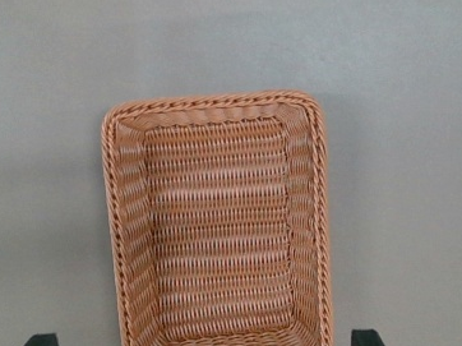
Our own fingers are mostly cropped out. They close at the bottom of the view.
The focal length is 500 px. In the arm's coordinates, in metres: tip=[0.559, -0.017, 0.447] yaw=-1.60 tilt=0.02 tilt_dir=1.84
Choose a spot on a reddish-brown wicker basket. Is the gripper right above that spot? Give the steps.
Reddish-brown wicker basket: pixel (217, 178)
Where the gripper would land: (232, 165)
Gap right in the picture ≈ -0.019 m
Gap up in the picture ≈ -0.015 m
Picture right, in the arm's axes = (cos(yaw), sin(yaw)) = (cos(-1.60), sin(-1.60)) = (-0.029, -1.000)
Picture up, in the arm's axes = (-sin(yaw), cos(yaw)) = (1.000, -0.029)
Move = gap right * picture right + gap up * picture up = -0.019 * (-0.029, -1.000) + (-0.015) * (1.000, -0.029) = (-0.014, 0.019) m
New position = tip + move = (0.559, -0.017) + (-0.014, 0.019) = (0.545, 0.002) m
Length of the move = sqrt((-0.014)^2 + 0.019^2) = 0.024 m
Lined up (within 0.02 m)? 0.024 >= 0.02, so no
